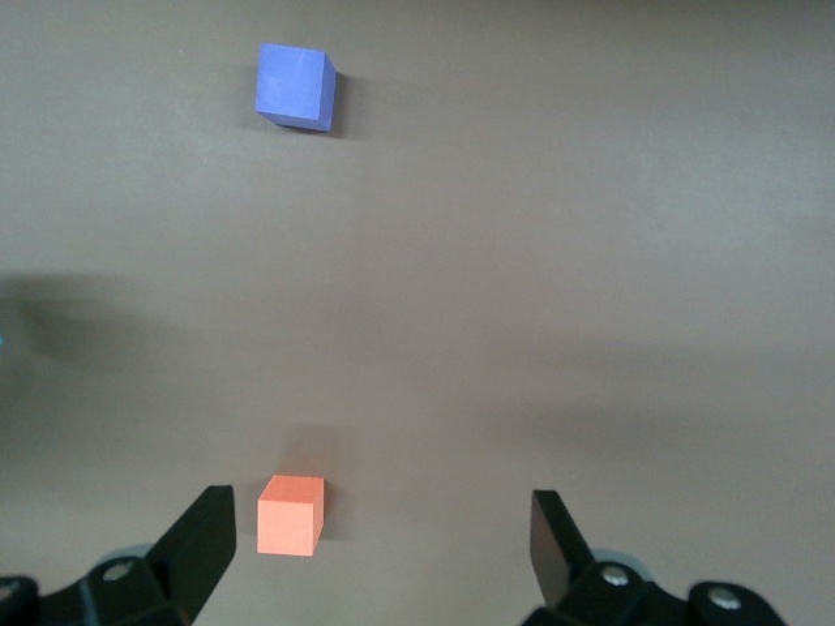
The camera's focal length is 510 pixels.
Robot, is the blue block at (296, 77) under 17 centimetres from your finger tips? no
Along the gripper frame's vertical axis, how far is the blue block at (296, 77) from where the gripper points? 24.1 centimetres up
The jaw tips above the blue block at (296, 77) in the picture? no
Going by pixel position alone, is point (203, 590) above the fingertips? no
